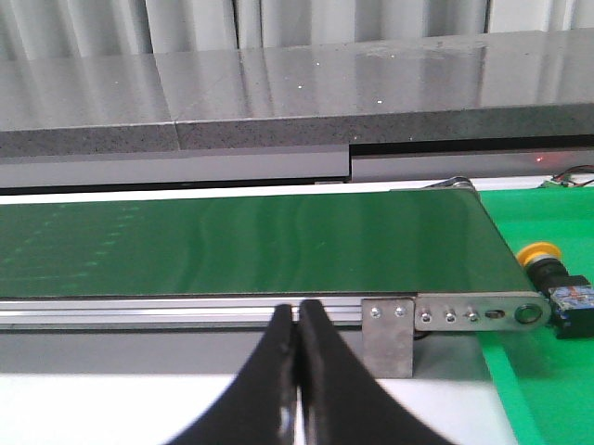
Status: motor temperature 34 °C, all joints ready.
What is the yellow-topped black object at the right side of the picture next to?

It is next to the right end of the metal-framed conveyor.

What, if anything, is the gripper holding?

Nothing can be seen held by the gripper, only a blurry dark pointed shape at the bottom of the view.

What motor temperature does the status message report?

34 °C

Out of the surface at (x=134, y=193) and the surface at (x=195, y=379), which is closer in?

surface at (x=195, y=379)

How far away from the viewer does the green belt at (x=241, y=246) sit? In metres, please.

0.355

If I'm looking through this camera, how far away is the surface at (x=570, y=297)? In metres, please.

0.334

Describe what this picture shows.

A conveyor with a dark green belt and a metal frame stands in front of a grey speckled slab, with a bright green surface and a small black and yellow object at the right.

